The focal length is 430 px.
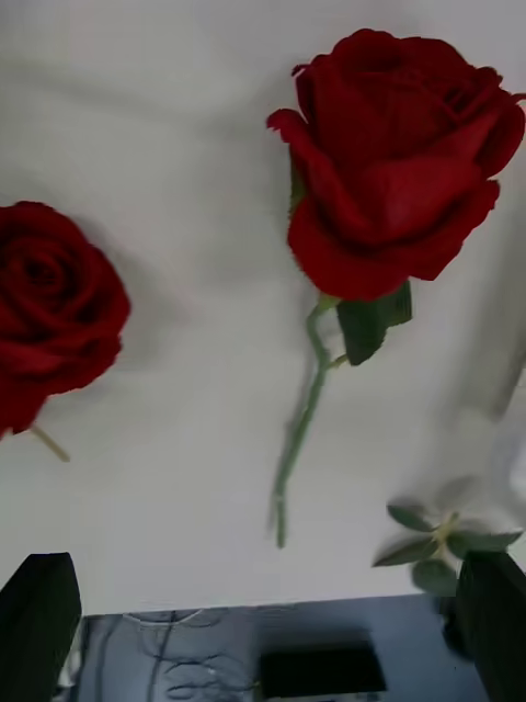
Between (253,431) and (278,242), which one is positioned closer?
(278,242)

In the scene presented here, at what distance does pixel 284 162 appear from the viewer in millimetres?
182

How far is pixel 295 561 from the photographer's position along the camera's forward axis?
1.144ft

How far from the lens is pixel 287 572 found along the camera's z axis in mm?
357

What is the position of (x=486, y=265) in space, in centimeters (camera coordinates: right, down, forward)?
(11.4, -4.3, 21.4)

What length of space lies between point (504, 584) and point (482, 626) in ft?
0.035

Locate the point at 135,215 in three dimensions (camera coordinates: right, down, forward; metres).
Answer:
(-0.054, -0.061, 0.190)

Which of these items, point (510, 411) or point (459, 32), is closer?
point (459, 32)

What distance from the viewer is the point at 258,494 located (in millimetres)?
299

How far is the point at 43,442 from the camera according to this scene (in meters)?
0.260

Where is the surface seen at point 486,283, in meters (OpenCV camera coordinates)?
(0.117, -0.035, 0.220)

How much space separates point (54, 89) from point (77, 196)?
0.130 ft

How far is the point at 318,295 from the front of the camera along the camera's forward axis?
0.712 ft

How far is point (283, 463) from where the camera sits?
0.931 feet

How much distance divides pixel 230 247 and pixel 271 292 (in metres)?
0.030

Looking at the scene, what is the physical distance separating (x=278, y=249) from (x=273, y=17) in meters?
0.088

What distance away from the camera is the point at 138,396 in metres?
0.245

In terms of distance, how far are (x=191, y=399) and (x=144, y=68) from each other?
0.161m

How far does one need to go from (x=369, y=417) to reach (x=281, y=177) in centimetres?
15.3

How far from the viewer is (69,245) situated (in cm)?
17.1
